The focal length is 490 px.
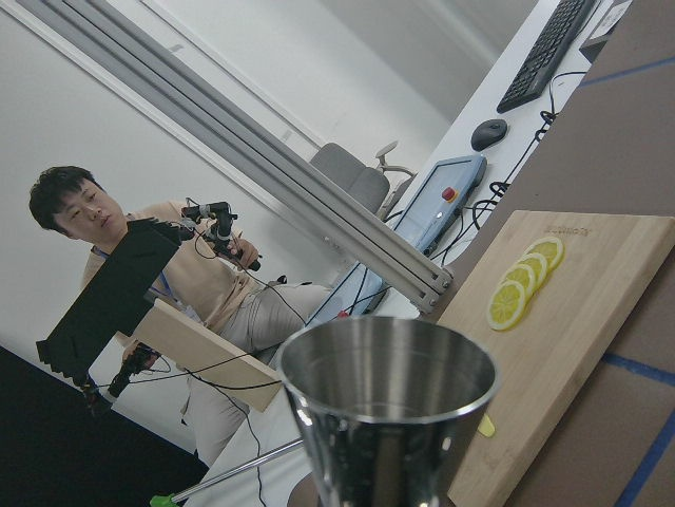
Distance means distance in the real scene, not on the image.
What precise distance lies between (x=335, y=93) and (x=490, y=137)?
1.658 metres

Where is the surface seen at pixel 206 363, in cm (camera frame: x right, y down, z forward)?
(-33.8, 27.6, 125.9)

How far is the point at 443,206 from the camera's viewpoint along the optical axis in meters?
1.088

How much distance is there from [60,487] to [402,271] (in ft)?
7.731

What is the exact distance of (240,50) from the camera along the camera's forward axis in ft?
8.138

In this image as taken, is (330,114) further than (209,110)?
Yes

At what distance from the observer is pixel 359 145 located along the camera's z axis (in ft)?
8.921

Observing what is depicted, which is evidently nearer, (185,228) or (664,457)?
(664,457)

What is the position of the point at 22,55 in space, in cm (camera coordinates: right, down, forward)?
(-141.6, -90.1, 218.8)

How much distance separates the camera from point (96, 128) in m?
2.310

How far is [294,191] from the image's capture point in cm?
63.7

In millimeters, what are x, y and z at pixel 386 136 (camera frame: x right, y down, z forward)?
(273, -673, 2764)

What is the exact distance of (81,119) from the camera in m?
2.287

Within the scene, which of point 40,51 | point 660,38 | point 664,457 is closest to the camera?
point 664,457

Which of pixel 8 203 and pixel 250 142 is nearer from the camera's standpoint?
pixel 250 142

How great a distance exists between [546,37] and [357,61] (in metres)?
1.567

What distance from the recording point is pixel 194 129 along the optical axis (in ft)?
1.966

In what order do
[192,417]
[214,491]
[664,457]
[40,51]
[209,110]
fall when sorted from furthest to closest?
[40,51] > [192,417] > [214,491] > [209,110] > [664,457]

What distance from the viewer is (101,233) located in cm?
158.0

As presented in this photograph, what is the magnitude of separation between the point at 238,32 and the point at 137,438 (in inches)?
81.48

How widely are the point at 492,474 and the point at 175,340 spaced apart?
3.173 feet

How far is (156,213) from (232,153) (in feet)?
4.344

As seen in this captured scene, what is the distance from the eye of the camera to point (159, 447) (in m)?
2.409
